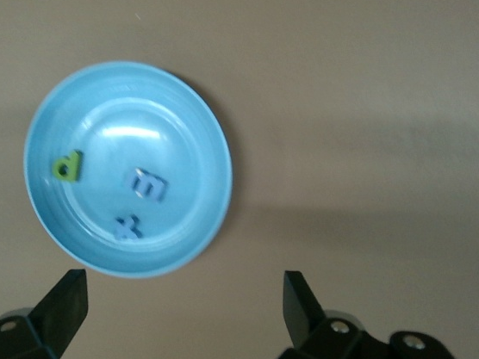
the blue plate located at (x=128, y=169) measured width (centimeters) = 20
